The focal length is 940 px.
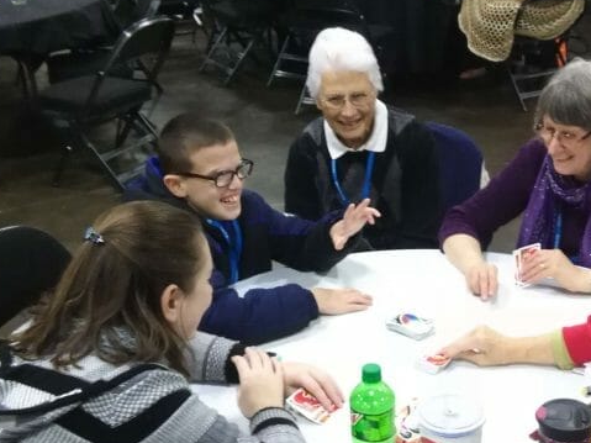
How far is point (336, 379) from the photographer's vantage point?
1.90 meters

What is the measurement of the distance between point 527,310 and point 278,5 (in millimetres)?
4500

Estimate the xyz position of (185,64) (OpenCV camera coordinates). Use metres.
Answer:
(-0.84, -1.21, 7.52)

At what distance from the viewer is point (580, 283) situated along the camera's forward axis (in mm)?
2175

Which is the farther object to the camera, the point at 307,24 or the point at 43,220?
the point at 307,24

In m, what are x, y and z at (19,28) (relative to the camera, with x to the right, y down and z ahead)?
(-1.45, -1.01, 5.21)

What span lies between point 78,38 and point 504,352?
166 inches

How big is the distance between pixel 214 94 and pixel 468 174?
3.93m

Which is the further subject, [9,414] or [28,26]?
[28,26]

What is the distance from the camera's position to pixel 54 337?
1530 millimetres

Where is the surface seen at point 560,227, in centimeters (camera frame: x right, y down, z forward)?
(73, 2, 253)

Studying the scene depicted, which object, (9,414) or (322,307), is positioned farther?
(322,307)

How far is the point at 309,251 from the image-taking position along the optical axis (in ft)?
7.91

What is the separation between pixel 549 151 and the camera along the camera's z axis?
7.92 ft

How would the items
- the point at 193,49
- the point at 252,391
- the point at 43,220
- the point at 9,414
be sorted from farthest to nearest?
the point at 193,49 > the point at 43,220 > the point at 252,391 > the point at 9,414

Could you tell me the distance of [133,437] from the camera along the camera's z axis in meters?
1.42

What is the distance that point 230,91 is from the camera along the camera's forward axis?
674 cm

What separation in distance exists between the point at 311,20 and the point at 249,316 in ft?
13.9

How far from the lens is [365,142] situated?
2.80 m

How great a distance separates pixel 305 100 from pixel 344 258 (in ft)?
12.2

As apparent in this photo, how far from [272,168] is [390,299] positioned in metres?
3.13

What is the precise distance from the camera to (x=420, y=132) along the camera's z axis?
2.84 meters

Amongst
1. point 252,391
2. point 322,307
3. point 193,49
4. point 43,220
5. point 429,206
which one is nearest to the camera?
point 252,391
